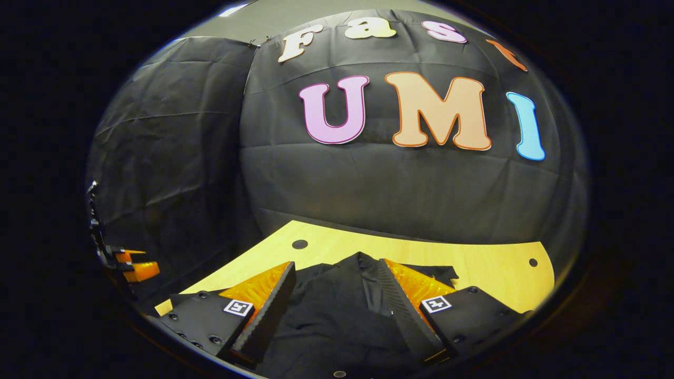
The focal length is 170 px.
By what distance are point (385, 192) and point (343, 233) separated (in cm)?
22.3

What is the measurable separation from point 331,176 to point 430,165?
354 millimetres

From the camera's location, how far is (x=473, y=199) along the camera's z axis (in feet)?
1.633

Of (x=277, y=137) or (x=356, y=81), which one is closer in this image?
(x=356, y=81)

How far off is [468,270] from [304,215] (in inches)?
25.68

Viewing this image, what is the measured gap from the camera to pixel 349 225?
69.0 centimetres

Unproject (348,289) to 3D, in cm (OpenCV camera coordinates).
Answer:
(3.5, 21.1, 34.4)

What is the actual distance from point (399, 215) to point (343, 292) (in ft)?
1.294

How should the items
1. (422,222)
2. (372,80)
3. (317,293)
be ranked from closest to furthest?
(317,293)
(372,80)
(422,222)

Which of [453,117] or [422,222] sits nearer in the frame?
[453,117]

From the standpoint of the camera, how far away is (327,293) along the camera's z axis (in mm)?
334

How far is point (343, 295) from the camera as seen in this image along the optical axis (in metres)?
0.329

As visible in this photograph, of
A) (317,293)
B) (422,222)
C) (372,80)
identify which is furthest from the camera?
(422,222)

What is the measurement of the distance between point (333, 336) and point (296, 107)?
0.788 meters

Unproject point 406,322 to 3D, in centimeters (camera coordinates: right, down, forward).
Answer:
(4.2, 7.6, 7.1)

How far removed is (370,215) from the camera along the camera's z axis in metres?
0.645

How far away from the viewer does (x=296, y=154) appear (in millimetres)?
629

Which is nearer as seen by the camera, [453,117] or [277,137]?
[453,117]

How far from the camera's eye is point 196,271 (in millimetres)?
670

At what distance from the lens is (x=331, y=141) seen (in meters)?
0.570

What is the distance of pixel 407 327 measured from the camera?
6.7 centimetres

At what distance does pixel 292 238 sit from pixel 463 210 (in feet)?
2.148

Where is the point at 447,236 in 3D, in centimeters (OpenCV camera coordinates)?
(46.0, 13.6, 57.6)
